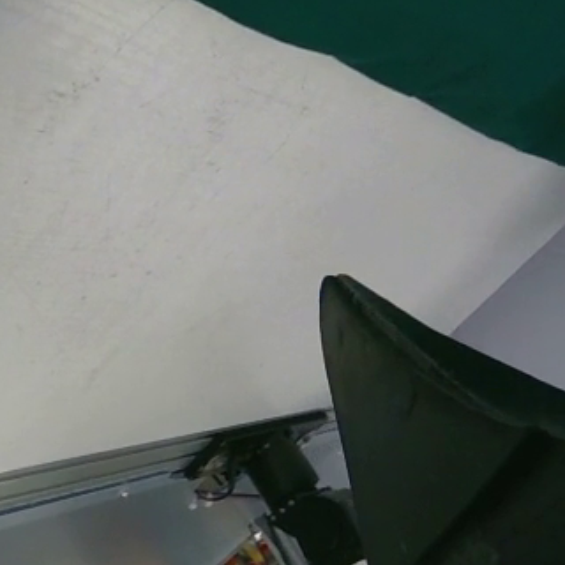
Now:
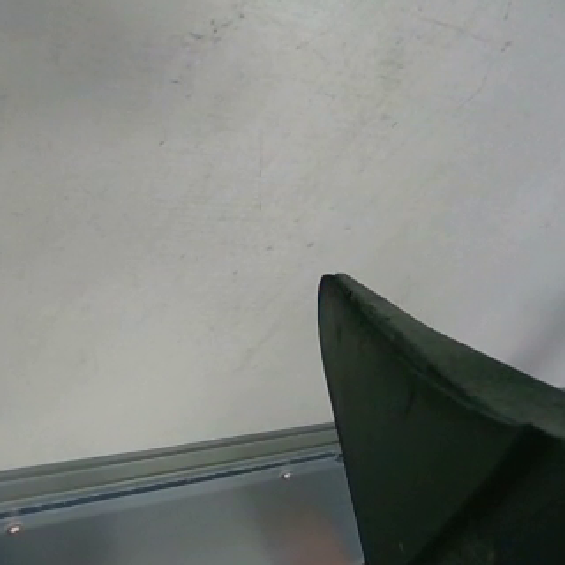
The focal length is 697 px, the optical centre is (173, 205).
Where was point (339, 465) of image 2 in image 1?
[173, 482]
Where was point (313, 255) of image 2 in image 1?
[151, 281]
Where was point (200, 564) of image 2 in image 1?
out of view
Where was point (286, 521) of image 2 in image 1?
[124, 544]
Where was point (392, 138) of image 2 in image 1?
[216, 181]
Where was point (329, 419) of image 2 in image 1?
[163, 437]
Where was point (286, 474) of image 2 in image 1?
[124, 493]
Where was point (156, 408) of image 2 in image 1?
[6, 430]
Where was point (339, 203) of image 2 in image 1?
[173, 236]
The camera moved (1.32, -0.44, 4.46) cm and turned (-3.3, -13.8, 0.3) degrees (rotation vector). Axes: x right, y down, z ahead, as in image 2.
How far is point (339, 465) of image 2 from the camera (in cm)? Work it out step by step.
Match in image 1: (173, 482)
Lens distortion: small
With the camera's turn undone = (173, 482) rotated by (3.3, 13.8, -0.3) degrees = (344, 443)
Parallax in y = 443 - 465 = -22 px
Pixels from centre = 443 - 205 = 238 px
Depth = (focal length · move down - pixels from centre · move ahead) / parallax = (697 · (-0.44) - 238 · 4.46) / (-22) = (-306.68 - 1061.48) / (-22) = -1368.16 / (-22) = 62.2 cm
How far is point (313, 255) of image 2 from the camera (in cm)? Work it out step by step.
Match in image 1: (151, 281)
Lens distortion: small
With the camera's turn undone = (151, 281) rotated by (3.3, 13.8, -0.3) degrees = (321, 241)
Parallax in y = 241 - 255 = -14 px
Pixels from centre = 241 - 205 = 36 px
Depth = (focal length · move down - pixels from centre · move ahead) / parallax = (697 · (-0.44) - 36 · 4.46) / (-14) = (-306.68 - 160.56) / (-14) = -467.24 / (-14) = 33.4 cm
